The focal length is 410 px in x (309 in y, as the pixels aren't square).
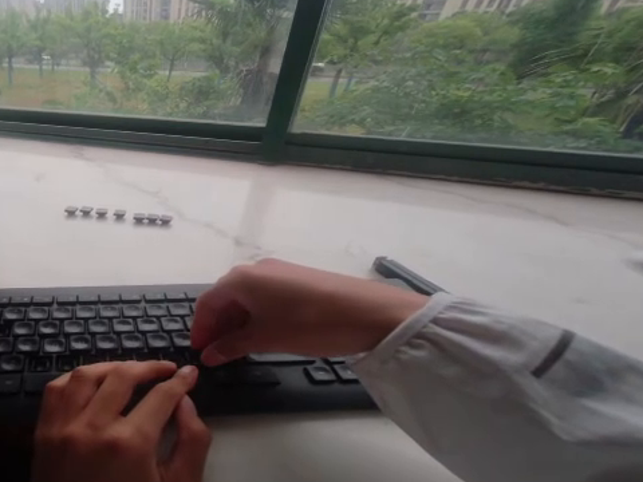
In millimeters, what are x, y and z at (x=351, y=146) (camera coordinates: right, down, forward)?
(48, -233, 893)

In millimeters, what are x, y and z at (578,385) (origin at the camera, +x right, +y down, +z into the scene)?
(88, 74, 231)

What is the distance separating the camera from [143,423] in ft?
0.676

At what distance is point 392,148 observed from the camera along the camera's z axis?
91.4 centimetres

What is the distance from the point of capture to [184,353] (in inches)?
11.60

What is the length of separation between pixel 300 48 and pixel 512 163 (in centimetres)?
42.8

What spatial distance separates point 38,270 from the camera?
0.353 meters

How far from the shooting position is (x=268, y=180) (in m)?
0.764

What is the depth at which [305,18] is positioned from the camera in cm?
69.7

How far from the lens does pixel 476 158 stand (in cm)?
90.6

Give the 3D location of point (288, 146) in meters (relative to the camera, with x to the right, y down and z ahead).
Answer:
(-0.057, -0.240, 0.867)

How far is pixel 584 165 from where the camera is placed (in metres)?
0.906

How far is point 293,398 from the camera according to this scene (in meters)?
0.301
